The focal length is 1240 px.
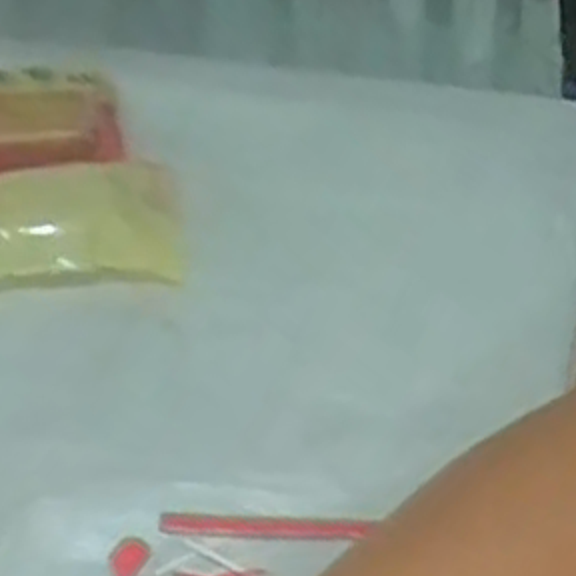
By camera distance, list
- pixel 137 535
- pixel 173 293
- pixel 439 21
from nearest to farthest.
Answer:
pixel 137 535
pixel 173 293
pixel 439 21

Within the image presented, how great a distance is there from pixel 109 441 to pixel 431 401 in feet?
0.547

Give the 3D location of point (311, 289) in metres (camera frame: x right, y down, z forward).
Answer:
(0.014, 0.001, 0.724)

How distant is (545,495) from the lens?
0.267 meters

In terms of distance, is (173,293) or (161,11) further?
(161,11)

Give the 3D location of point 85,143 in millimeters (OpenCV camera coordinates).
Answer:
(-123, -88, 788)

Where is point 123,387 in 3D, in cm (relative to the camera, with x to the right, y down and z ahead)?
(-8.5, 5.2, 65.6)

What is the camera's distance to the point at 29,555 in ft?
1.863

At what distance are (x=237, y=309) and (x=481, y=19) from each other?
0.631 meters

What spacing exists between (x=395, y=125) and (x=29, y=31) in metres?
0.620

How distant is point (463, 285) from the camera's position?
2.373 feet

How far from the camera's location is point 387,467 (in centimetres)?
60.7

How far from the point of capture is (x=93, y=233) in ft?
2.376

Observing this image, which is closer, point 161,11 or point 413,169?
point 413,169

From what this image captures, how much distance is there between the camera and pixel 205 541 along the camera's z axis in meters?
0.580

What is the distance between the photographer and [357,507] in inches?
23.25

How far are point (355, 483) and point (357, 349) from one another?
0.107m

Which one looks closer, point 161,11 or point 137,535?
point 137,535

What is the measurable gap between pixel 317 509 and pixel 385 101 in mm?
367

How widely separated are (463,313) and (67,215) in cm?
23.3

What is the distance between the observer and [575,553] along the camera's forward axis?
0.253 metres

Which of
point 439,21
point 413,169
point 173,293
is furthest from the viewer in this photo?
point 439,21

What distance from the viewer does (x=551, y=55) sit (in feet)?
3.990
